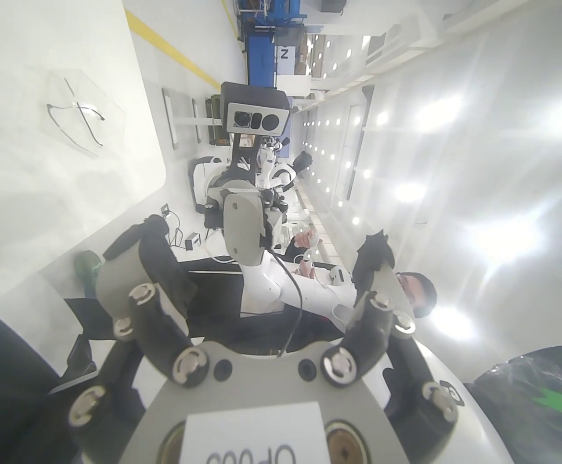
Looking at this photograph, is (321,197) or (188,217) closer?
(188,217)

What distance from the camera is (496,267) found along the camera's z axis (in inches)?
121.67

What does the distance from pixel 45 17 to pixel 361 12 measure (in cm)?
650.1

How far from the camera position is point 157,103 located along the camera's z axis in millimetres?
1760

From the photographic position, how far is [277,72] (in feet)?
18.609

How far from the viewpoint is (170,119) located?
1943 millimetres

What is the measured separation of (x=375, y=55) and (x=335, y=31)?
112.0 cm

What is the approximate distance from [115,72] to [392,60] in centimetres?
624.0

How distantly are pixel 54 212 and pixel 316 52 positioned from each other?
7876mm

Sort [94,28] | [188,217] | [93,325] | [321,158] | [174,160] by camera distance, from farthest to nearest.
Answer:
[321,158]
[188,217]
[174,160]
[93,325]
[94,28]

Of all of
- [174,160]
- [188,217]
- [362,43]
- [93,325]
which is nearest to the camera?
[93,325]

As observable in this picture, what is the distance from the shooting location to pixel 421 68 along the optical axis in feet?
13.653

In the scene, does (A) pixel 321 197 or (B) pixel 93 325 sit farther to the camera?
(A) pixel 321 197

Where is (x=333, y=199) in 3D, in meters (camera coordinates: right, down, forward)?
(2.220, -1.090, 6.909)

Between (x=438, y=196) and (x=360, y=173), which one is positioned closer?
(x=438, y=196)

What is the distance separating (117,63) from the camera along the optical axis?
0.403m

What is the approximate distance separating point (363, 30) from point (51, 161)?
6.697m

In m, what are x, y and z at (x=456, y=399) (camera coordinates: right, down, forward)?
(0.280, 0.252, 0.294)

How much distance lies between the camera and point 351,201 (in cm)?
616.3

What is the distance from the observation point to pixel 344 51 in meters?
5.754

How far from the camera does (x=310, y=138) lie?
7093 mm

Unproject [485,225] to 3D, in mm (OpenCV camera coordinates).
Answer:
(3538, -81, 3215)

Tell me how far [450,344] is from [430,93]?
4.920 m
